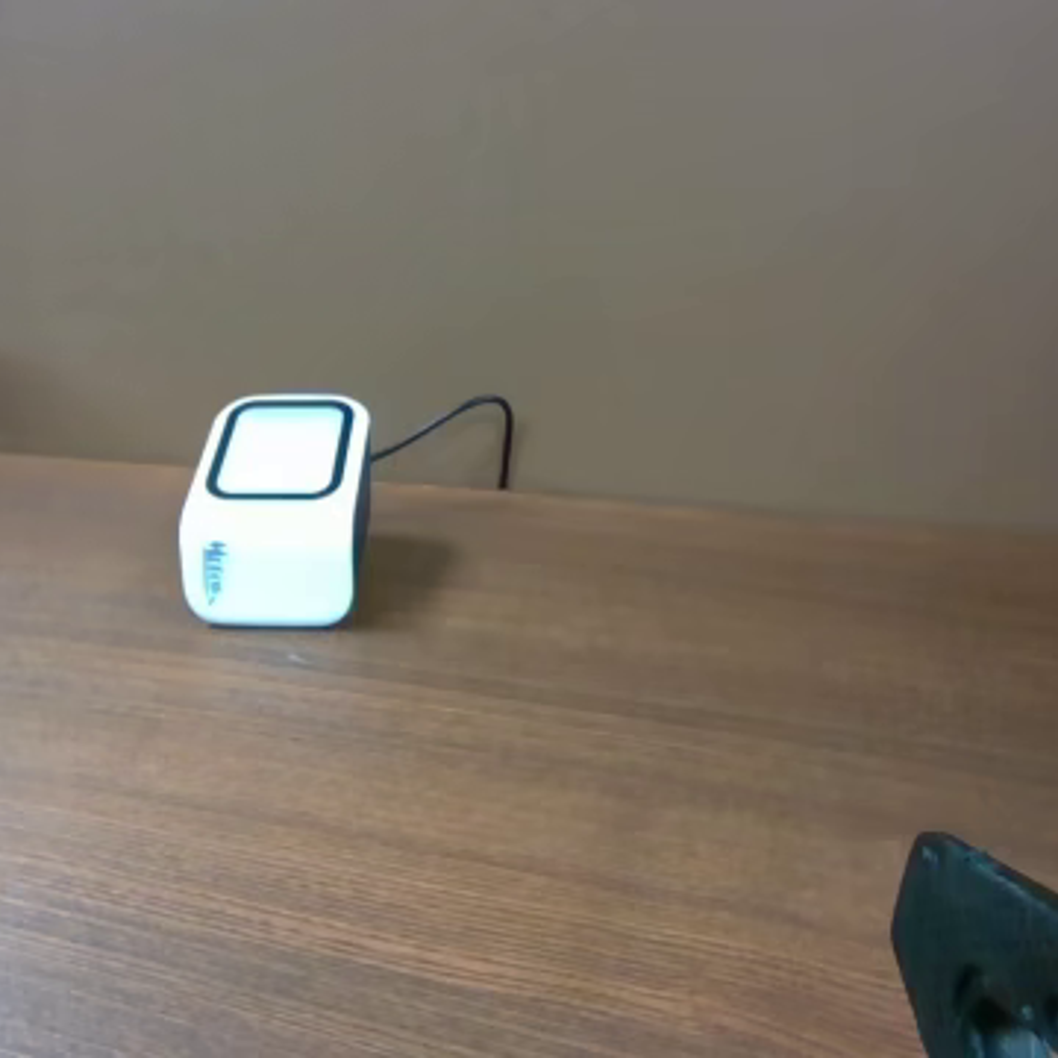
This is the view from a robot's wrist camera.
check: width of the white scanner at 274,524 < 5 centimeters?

no

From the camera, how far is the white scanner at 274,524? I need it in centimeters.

47.6

